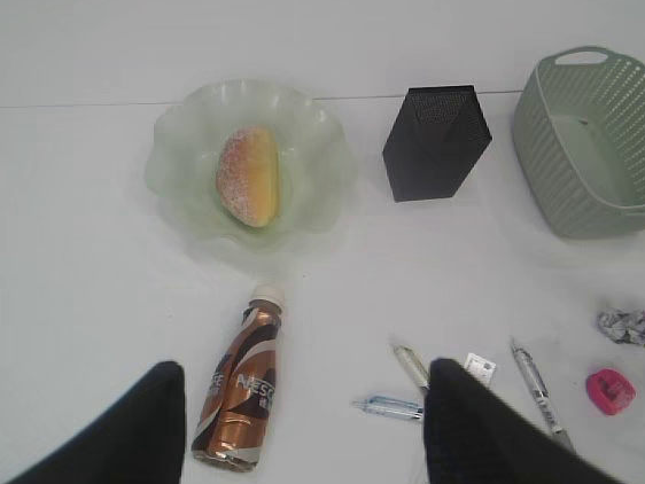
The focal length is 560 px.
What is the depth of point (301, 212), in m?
0.62
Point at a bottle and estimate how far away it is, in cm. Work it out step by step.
Position in the image: (233, 419)
Edge pixels: (221, 466), (265, 285)
Size in the image = √((265 - 221)² + (466 - 285)²) = 186 px
Real size ≈ 16.5 cm
Depth = focal length · real size / size in the image = 560 · 16.5 / 186 = 49.7 cm
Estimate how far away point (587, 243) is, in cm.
64.9
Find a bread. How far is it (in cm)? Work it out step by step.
Position in the image: (249, 187)
Edge pixels: (247, 127), (247, 225)
Size in the image = 225 - 127 = 98 px
Real size ≈ 10.5 cm
Depth = focal length · real size / size in the image = 560 · 10.5 / 98 = 60.0 cm
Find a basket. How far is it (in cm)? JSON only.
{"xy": [588, 116], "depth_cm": 72.4}
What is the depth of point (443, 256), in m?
0.62
